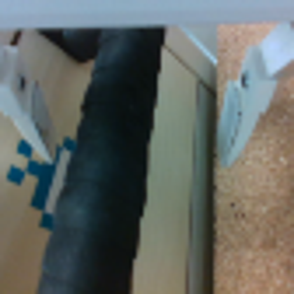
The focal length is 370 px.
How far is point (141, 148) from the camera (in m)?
0.144
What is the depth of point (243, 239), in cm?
25.6
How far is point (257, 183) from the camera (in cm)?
26.9
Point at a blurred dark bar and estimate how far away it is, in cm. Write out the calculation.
Position in the image: (113, 159)
Edge pixels: (72, 157), (145, 166)
Size in pixels = sqrt((145 - 72)^2 + (166 - 157)^2) = 74 px
True size: about 2.7 cm
Depth = focal length * true size / size in pixels = 370 * 2.7 / 74 = 13.5 cm
